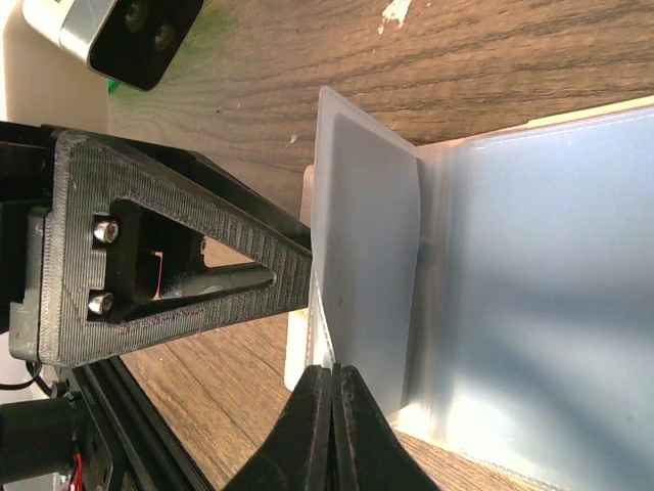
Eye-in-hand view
Q1. Please tell me the depth of pixel [610, 376] as seen from the camera. Use cm.
A1. 9.9 centimeters

Q2. Estimate the distance between the camera and pixel [168, 229]. Use cm.
A2. 16.7 centimeters

Q3. Estimate the camera's range to pixel [99, 459]. Use cm.
A3. 31.3 centimeters

Q4. Pixel [288, 209] and pixel [241, 36]: which is further from the camera?
A4. Pixel [241, 36]

Q5. Who's closer to the camera, pixel [191, 471] or pixel [509, 132]?
A5. Pixel [509, 132]

